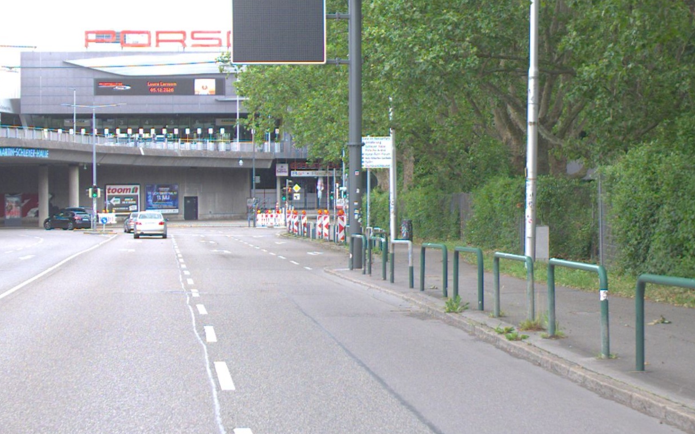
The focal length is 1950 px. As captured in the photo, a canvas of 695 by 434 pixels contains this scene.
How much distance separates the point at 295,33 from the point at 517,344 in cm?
2728

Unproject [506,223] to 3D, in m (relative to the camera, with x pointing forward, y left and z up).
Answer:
(62.75, -5.10, -0.20)

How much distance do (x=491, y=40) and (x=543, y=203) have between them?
6403mm

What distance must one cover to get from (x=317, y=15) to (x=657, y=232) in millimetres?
16193

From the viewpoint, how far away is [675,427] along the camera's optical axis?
14.4 m

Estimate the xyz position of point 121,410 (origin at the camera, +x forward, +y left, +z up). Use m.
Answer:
(14.89, 1.73, -1.48)

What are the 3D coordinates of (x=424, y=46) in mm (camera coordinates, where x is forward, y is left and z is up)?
(45095, -1778, 3899)

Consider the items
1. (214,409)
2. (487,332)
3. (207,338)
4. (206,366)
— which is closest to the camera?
(214,409)

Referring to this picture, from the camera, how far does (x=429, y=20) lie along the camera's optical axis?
46231mm

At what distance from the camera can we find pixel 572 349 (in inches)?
811

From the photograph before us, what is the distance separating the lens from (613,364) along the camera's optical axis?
18.9 metres

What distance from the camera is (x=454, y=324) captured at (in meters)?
27.0

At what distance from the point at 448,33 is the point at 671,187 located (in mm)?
11769

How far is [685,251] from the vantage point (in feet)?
110

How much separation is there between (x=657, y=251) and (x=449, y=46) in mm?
11402

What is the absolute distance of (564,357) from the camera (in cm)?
1985

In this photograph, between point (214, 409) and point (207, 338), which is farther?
point (207, 338)

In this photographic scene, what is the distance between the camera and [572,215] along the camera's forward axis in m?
50.3

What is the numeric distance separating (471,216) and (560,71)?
1161 inches

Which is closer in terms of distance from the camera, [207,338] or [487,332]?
[207,338]

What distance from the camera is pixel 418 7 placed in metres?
46.3

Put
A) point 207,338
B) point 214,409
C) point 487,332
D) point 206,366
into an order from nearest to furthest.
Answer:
point 214,409, point 206,366, point 207,338, point 487,332
